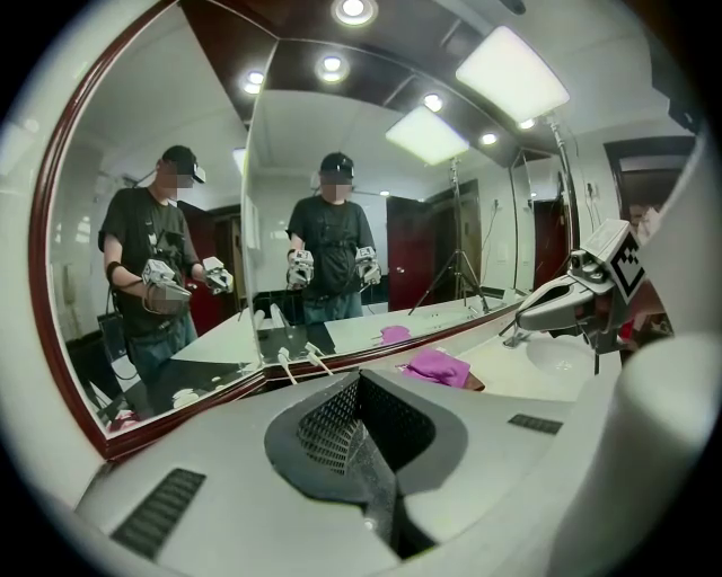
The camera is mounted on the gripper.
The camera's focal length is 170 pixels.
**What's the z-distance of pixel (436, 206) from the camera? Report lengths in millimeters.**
2072 mm

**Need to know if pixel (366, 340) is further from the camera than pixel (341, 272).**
no

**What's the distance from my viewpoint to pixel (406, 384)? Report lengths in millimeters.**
82 mm

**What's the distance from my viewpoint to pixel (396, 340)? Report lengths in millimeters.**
473 mm

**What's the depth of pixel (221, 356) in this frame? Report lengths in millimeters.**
596 mm

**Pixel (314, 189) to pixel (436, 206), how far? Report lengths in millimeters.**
1586 mm

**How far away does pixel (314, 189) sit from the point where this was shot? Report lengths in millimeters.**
1681 mm

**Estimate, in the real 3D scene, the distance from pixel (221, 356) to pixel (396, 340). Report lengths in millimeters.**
736 mm

